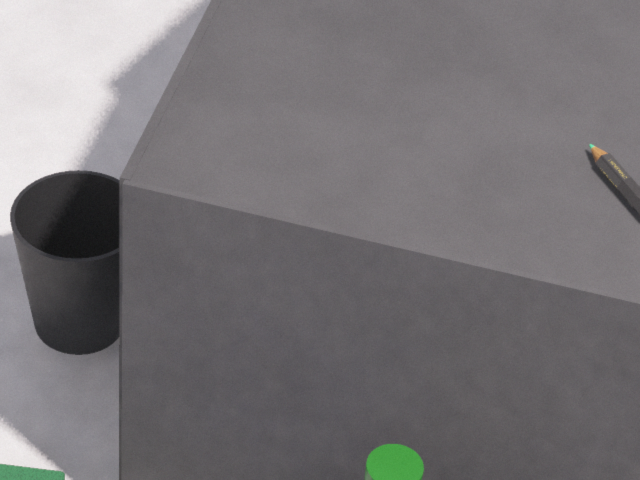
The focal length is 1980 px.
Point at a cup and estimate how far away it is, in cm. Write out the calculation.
Position in the image: (71, 285)
Edges: (65, 171), (65, 352)
Size in the image = 352 - 171 = 181 px
Real size: about 12.1 cm
Distance from the camera = focal length * real size / size in the image = 1980 * 12.1 / 181 = 132.4 cm
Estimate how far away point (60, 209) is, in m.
1.320
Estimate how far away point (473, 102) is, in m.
1.100
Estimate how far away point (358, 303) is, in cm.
104.5
